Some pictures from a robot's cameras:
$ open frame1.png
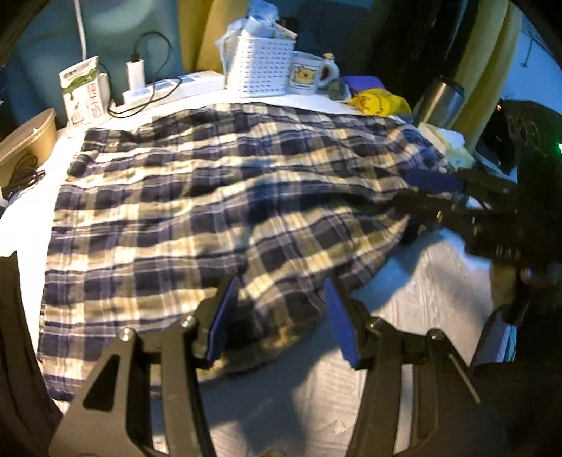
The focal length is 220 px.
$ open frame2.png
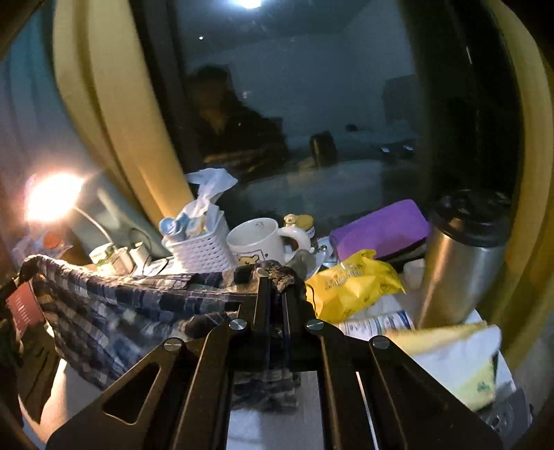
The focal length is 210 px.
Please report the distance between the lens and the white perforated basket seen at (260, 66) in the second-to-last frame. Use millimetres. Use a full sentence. The white perforated basket seen at (260, 66) in the second-to-last frame has a depth from the camera of 281 millimeters.
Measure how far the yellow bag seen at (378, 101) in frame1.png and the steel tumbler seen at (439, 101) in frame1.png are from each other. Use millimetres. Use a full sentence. The yellow bag seen at (378, 101) in frame1.png and the steel tumbler seen at (439, 101) in frame1.png sit about 154 millimeters from each other.
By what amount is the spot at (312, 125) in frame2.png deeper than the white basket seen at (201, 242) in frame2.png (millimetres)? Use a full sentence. The depth offset of the spot at (312, 125) in frame2.png relative to the white basket seen at (201, 242) in frame2.png is 129 millimeters.
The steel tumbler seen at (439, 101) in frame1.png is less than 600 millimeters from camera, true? yes
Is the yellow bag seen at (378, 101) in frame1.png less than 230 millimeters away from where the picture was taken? no
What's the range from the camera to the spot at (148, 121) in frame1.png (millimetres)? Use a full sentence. The range from the camera to the spot at (148, 121) in frame1.png is 241 millimeters.
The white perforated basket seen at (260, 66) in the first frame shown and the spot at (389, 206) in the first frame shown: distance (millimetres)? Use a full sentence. In the real scene, the white perforated basket seen at (260, 66) in the first frame shown and the spot at (389, 206) in the first frame shown are separated by 293 millimeters, point to point.
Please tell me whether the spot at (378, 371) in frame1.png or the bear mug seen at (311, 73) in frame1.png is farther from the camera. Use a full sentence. Of the pair the spot at (378, 371) in frame1.png and the bear mug seen at (311, 73) in frame1.png, the one farther out is the bear mug seen at (311, 73) in frame1.png.
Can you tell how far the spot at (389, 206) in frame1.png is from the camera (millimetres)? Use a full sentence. The distance between the lens and the spot at (389, 206) in frame1.png is 201 millimeters.
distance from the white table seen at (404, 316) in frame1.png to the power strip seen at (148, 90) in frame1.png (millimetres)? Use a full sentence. The straight-line distance between the white table seen at (404, 316) in frame1.png and the power strip seen at (148, 90) in frame1.png is 458 millimeters.
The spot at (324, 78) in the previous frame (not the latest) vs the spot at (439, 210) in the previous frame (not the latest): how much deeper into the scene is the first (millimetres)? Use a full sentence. The spot at (324, 78) in the previous frame (not the latest) is farther from the camera than the spot at (439, 210) in the previous frame (not the latest) by 267 millimeters.
